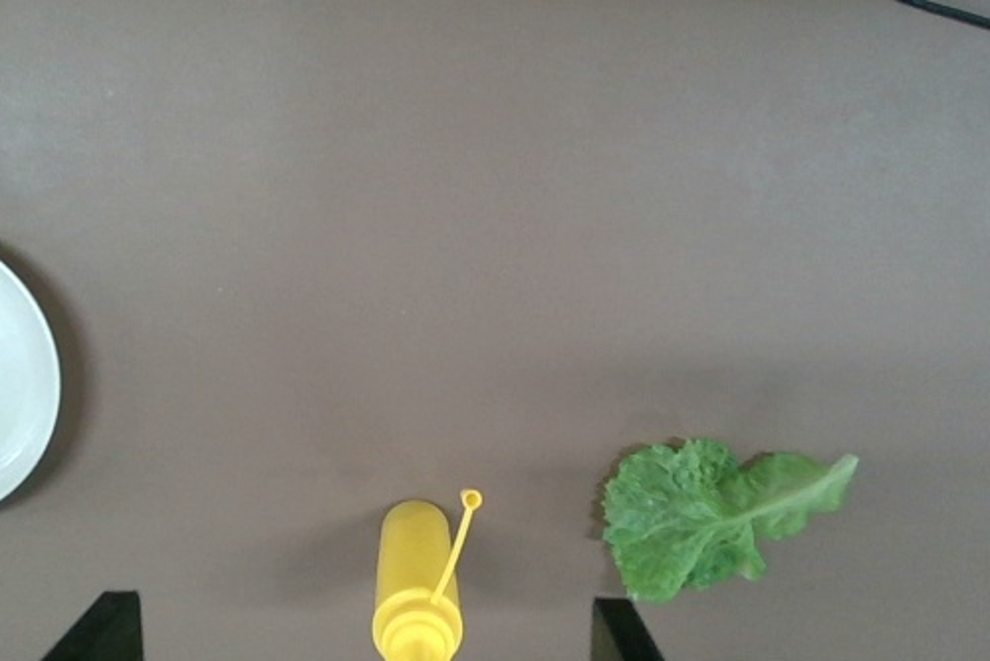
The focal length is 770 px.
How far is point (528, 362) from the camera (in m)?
0.53
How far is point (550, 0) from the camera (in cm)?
49.5
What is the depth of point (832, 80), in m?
0.51
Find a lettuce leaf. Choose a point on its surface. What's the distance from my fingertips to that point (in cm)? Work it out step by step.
Where the fingertips would meet: at (373, 614), depth ≈ 16.4 cm
Lettuce leaf: at (685, 511), depth ≈ 52.6 cm
Forward = object depth − fingertip depth = 52.6 − 16.4 = 36.2 cm
Right of the fingertips ≈ 19.0 cm
Down from the fingertips ≈ 6.1 cm
Distance = √(forward² + right² + down²) = √(36.2² + 19.0² + 6.1²) = 41.3 cm
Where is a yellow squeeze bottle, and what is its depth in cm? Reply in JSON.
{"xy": [415, 628], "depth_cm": 39.4}
